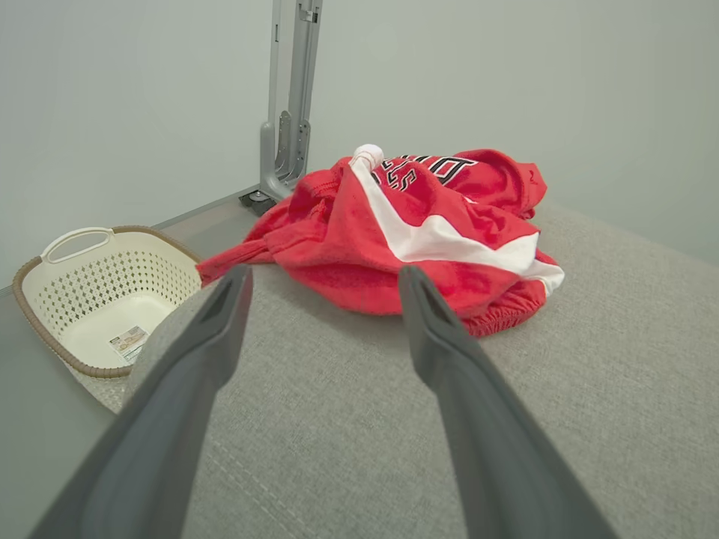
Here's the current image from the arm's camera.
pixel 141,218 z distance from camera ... 701 millimetres
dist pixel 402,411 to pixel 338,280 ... 88 millimetres
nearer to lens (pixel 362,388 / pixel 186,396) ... pixel 186,396
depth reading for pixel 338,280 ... 242 millimetres
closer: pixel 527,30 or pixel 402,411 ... pixel 402,411
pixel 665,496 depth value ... 210 millimetres
